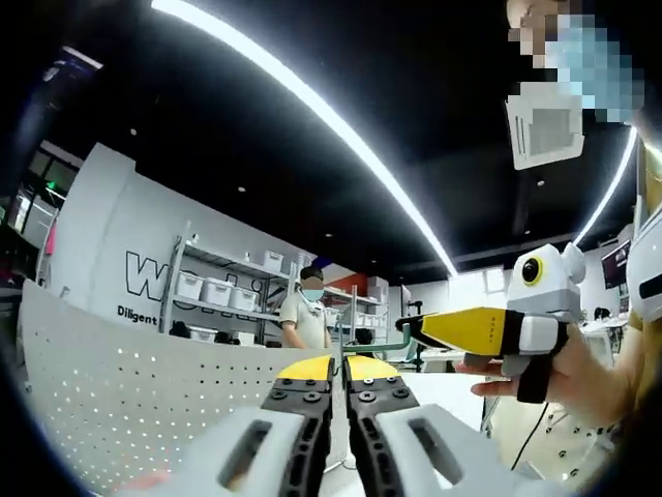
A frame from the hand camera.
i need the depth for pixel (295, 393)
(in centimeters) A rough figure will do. roughly 7 centimeters
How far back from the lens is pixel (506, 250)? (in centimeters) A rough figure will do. roughly 386 centimeters
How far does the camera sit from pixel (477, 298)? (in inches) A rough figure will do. roughly 186 inches
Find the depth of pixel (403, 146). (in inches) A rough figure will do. roughly 75 inches
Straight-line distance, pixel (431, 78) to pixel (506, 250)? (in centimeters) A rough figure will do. roughly 433 centimeters
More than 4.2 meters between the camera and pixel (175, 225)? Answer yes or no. no
